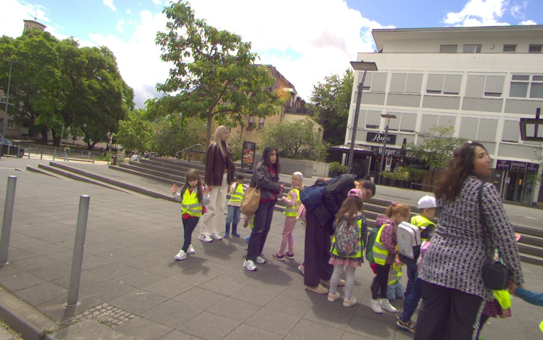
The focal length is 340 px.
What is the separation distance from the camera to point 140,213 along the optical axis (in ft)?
24.2

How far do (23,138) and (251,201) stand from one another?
7263 centimetres

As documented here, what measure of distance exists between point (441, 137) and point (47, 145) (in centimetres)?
5742

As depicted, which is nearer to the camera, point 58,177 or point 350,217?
point 350,217

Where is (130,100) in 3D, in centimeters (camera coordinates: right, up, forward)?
(-2656, 1265, 6494)

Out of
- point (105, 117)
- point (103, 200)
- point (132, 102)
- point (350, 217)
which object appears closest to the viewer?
point (350, 217)

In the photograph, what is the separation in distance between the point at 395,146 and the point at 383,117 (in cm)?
272

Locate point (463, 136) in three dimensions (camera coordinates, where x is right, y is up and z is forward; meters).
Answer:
(15.64, 2.66, 27.81)

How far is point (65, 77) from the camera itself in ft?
157

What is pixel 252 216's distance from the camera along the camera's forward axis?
4.83 m

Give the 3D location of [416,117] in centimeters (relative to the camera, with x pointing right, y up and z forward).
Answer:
(1244, 430, 2932)

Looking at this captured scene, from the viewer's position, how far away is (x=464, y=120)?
27.8 m

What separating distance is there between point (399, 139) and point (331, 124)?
14432mm

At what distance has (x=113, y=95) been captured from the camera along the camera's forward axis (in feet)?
177

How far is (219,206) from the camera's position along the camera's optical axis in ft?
18.8

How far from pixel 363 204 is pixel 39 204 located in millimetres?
6861

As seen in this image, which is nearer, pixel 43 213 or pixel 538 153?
pixel 43 213

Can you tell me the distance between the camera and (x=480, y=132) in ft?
89.6

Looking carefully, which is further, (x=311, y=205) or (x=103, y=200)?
(x=103, y=200)

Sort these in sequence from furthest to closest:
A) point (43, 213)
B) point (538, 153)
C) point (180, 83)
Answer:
point (538, 153), point (180, 83), point (43, 213)

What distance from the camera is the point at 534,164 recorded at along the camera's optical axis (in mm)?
25418

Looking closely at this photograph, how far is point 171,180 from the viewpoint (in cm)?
1286

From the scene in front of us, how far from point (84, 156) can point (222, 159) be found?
51139 millimetres
